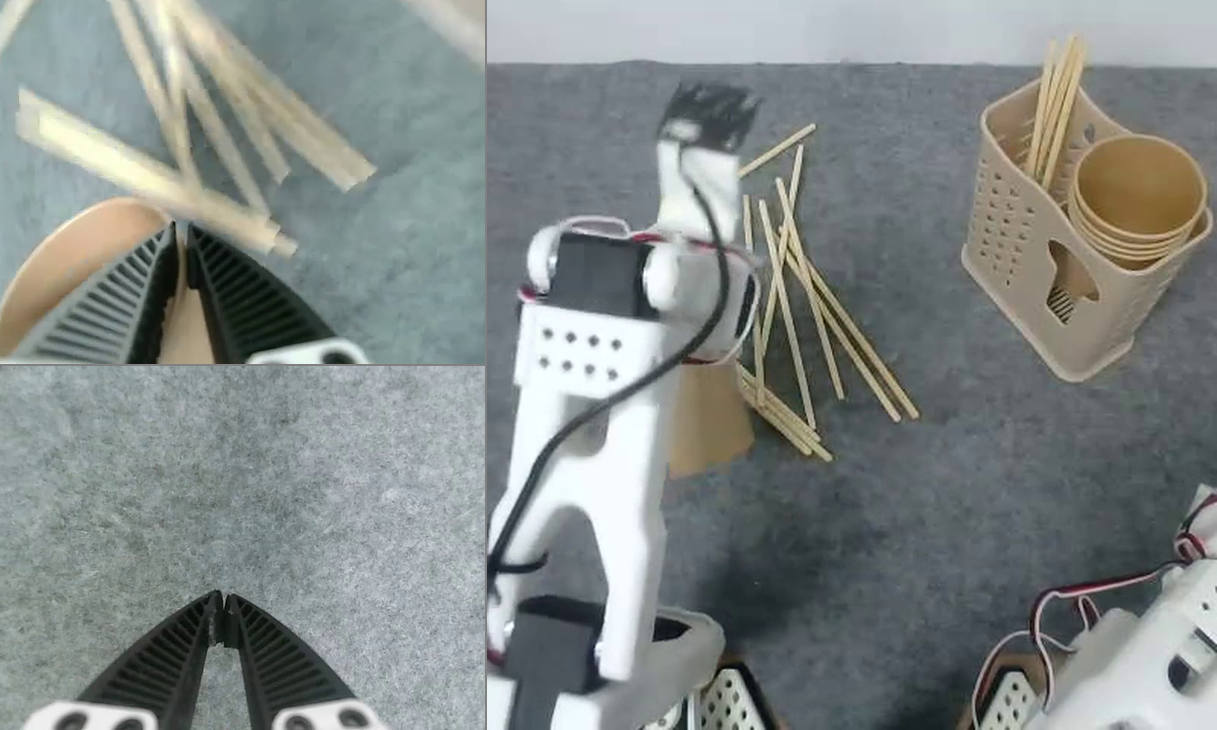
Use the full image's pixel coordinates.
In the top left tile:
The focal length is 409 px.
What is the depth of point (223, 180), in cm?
28.1
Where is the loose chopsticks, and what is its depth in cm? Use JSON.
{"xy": [136, 171], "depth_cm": 28.1}
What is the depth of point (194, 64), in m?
0.28
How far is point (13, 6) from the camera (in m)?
0.28
